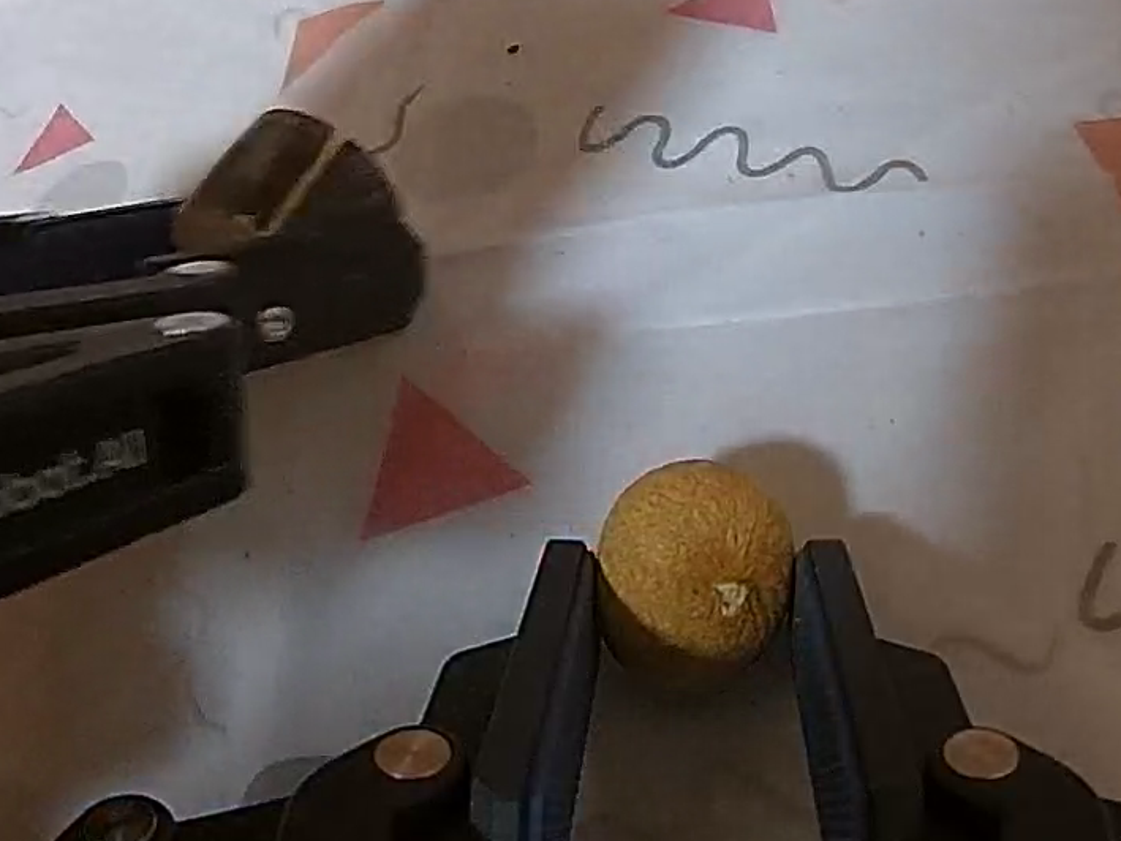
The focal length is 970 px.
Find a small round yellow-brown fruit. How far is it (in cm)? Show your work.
Pixel: (694, 574)
Edges: (694, 460), (694, 688)
Span in the image = 688 - 460 = 228 px
Real span ≈ 2.8 cm
Depth = focal length × real span / span in the image = 970 × 2.8 / 228 = 11.9 cm
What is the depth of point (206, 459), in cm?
8.4
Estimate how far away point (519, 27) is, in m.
0.22
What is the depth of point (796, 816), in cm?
10.9
